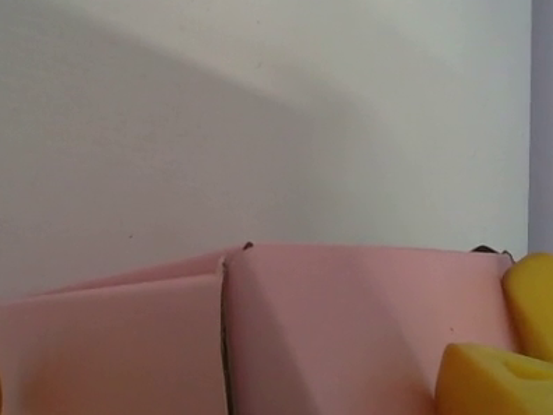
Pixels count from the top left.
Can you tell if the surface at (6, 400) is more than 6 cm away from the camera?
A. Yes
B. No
A
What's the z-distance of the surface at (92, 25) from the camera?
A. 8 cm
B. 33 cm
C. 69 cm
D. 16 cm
D
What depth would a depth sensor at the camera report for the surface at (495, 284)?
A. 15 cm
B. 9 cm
A
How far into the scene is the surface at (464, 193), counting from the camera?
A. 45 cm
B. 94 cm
A
